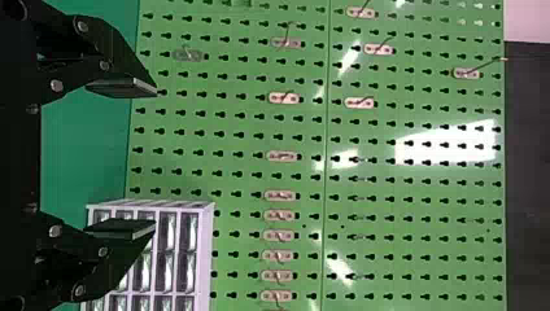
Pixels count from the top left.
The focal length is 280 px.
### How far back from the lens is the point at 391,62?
Looks like 74.7cm.

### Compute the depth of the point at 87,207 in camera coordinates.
Its depth is about 53.2cm.

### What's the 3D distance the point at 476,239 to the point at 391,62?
My estimate is 53.2cm.

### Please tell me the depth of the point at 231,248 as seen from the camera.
69.1cm from the camera.

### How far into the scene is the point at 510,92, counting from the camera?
It's 81.6cm away.

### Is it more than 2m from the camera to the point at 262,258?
Nope

